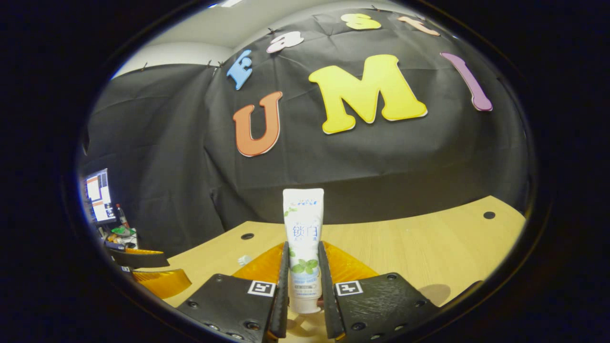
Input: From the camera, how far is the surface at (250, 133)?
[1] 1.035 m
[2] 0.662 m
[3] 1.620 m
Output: 2
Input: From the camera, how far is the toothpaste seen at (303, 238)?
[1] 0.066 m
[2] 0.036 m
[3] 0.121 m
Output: 3
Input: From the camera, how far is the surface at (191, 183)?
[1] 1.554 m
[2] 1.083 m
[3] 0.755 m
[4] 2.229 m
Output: 3
